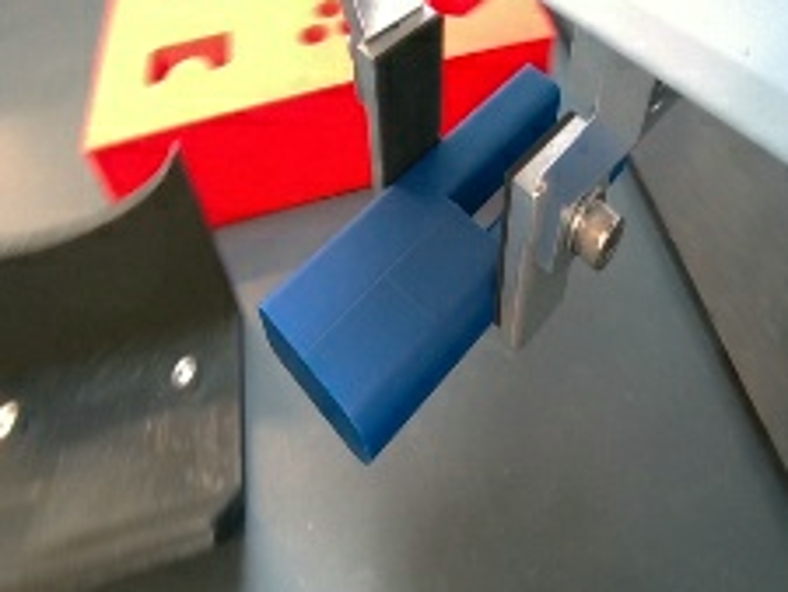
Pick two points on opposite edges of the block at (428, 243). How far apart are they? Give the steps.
Actual size ≈ 3.6 cm
Opposite edges: (383, 198), (492, 307)
Size in pixels = √((492 − 383)² + (307 − 198)²) = 154 px
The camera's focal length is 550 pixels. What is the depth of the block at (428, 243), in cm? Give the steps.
Depth = focal length × actual size / size in pixels = 550 × 3.6 / 154 = 12.9 cm
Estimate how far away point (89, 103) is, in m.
0.35
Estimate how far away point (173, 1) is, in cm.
30.8
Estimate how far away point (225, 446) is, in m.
0.22
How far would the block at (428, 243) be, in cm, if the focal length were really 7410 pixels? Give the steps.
Depth = focal length × actual size / size in pixels = 7410 × 3.6 / 154 = 173.2 cm
